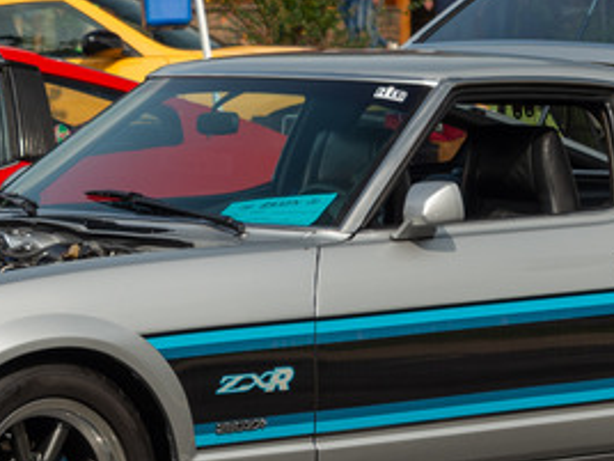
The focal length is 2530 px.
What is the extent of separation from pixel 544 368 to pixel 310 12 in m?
16.2

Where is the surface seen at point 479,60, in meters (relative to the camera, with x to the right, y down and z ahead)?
(0.54, -0.53, 7.88)

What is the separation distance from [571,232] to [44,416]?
1.81 metres

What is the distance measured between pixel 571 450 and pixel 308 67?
1.42 metres

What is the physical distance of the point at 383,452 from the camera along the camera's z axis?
7039mm

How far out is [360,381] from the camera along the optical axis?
698 centimetres

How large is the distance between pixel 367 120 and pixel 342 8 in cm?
1924

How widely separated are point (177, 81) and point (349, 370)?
4.86ft

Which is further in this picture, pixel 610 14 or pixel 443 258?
pixel 610 14

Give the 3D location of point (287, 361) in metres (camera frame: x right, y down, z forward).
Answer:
(-0.05, 0.35, 6.85)

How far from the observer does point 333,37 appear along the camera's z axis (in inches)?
960

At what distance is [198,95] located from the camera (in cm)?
787

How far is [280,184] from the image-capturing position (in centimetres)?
736

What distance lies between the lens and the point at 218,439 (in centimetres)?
676

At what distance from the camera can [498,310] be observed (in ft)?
23.7

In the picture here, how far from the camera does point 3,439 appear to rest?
256 inches

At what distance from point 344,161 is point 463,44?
3737 millimetres

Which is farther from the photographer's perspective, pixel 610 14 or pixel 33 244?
pixel 610 14

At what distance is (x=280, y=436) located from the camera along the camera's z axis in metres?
6.86

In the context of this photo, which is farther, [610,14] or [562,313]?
[610,14]

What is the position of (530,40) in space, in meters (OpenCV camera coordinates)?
(0.97, -0.83, 11.02)
